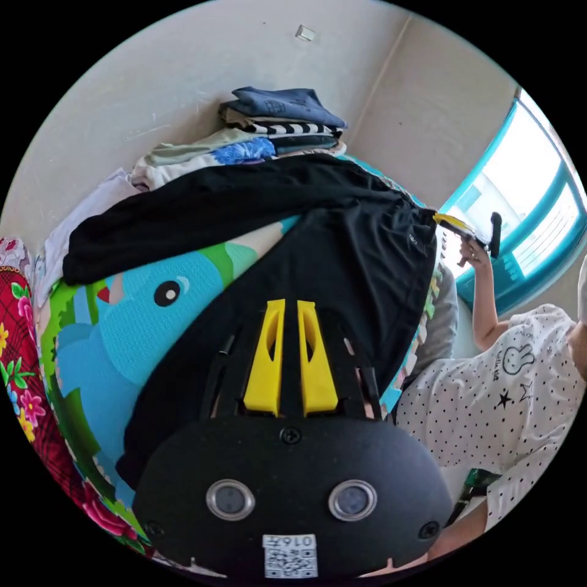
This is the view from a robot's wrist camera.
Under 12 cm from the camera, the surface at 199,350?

No

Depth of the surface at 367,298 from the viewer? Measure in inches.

About 11 in.

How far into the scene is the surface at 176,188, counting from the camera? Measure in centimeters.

24 cm or so.

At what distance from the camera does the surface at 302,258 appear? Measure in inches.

It's roughly 11 in from the lens.

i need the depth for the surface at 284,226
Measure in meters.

Roughly 0.31 m from the viewpoint.

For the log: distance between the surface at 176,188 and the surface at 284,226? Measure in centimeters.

Estimated: 23 cm.

